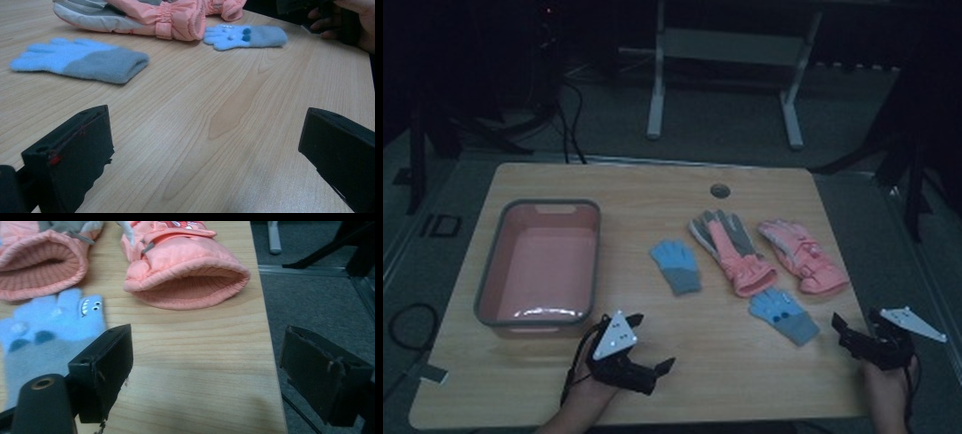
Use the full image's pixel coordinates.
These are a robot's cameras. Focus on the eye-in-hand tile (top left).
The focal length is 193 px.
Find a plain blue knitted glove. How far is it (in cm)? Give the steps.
Pixel: (79, 62)
Opposite edges: (25, 52), (144, 66)
Apparent span = √((144 − 25)² + (66 − 52)²) = 120 px
Actual span ≈ 13.5 cm
Depth = focal length × actual span / apparent span = 193 × 13.5 / 120 = 21.7 cm
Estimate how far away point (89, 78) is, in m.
0.198
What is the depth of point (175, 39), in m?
0.286
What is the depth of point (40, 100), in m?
0.170
